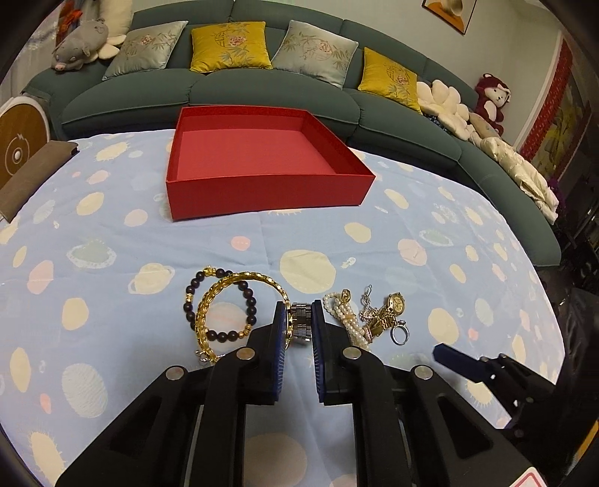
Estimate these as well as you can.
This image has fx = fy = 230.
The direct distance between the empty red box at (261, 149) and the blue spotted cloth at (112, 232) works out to 10.0 inches.
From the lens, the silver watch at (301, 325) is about 4.9 inches away.
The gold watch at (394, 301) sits 8.3 inches from the camera.
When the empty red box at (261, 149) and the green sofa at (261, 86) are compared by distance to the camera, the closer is the empty red box.
